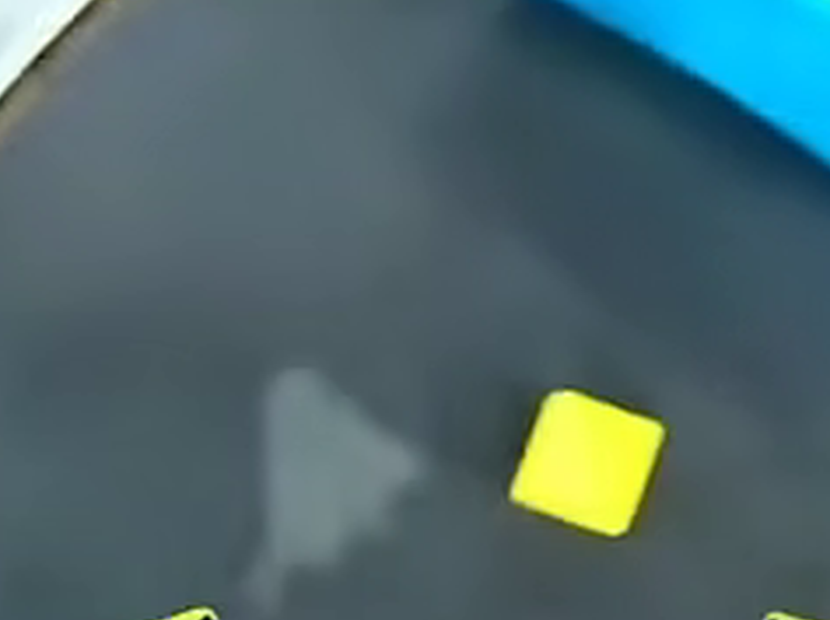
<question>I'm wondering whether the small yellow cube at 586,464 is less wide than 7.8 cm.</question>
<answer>yes</answer>
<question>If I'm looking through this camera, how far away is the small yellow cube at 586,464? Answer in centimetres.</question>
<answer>18.6 cm</answer>
